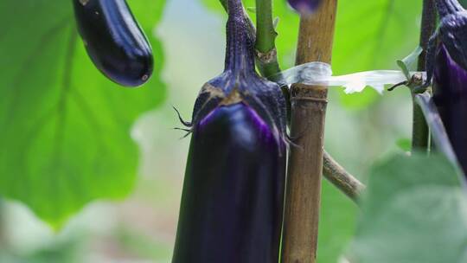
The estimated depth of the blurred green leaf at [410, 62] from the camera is 480 mm.
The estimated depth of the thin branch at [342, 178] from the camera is 492 mm.
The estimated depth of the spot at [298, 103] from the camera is 473 mm.
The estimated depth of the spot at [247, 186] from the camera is 433 mm.
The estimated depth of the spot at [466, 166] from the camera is 443 mm.
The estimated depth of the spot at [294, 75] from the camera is 466 mm.
